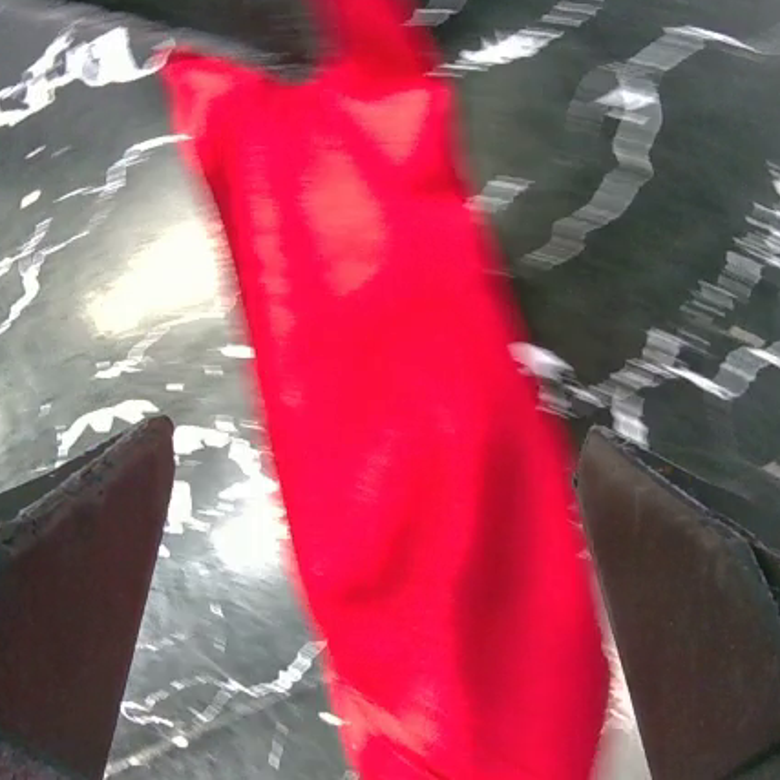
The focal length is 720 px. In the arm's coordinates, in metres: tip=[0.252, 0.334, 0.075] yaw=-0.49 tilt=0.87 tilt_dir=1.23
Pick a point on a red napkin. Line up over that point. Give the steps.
Red napkin: at (422, 464)
Spot straight below the gripper: (391, 423)
Gap right in the image ≈ 0.008 m
Gap up in the image ≈ -0.011 m
Image right, in the arm's axes = (cos(yaw), sin(yaw)) = (cos(-0.49), sin(-0.49)) = (0.882, -0.471)
Image up, in the arm's axes = (-sin(yaw), cos(yaw)) = (0.471, 0.882)
Move = gap right × image right + gap up × image up = 0.008 × (0.882, -0.471) + (-0.011) × (0.471, 0.882) = (0.002, -0.013) m
New position = tip + move = (0.252, 0.334) + (0.002, -0.013) = (0.254, 0.321) m
Distance to move = √(0.002² + (-0.013)²) = 0.013 m
Lined up before the move (within 0.02 m)? 0.013 < 0.02, so yes
